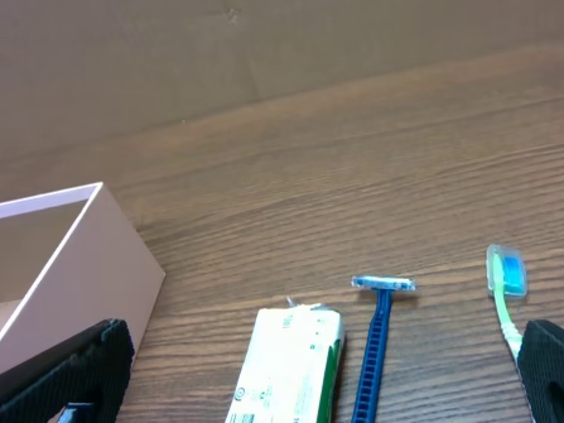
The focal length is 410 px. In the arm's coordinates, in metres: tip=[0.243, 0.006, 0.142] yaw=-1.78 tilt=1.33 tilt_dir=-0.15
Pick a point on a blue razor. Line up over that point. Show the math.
Blue razor: at (382, 284)
Going straight down, the gripper lands: below the picture
Offset right in the picture ≈ 0.012 m
Offset up in the picture ≈ 0.132 m
Picture right, in the arm's axes = (cos(yaw), sin(yaw)) = (cos(-1.78), sin(-1.78)) = (-0.208, -0.978)
Picture up, in the arm's axes = (-sin(yaw), cos(yaw)) = (0.978, -0.208)
Move = offset right × picture right + offset up × picture up = 0.012 × (-0.208, -0.978) + 0.132 × (0.978, -0.208) = (0.127, -0.039) m
Goal = tip + move = (0.243, 0.006) + (0.127, -0.039) = (0.370, -0.033) m
Distance to move = √(0.127² + (-0.039)²) = 0.133 m
Lined up already (within 0.02 m)? 0.133 ≥ 0.02, so no
